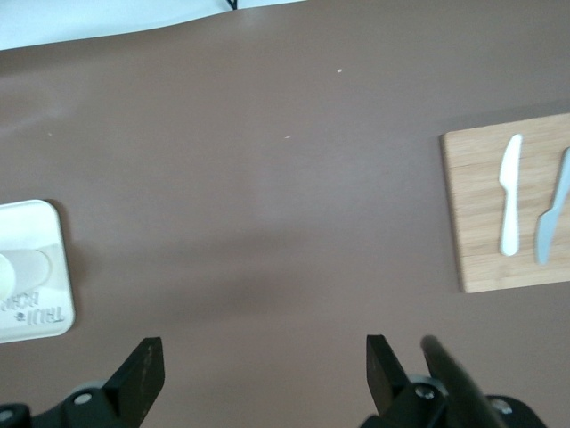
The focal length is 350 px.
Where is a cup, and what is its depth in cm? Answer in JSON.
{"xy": [24, 267], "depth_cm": 49.7}
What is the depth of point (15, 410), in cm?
9.7
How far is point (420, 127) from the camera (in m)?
0.510
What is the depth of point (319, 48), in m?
0.516
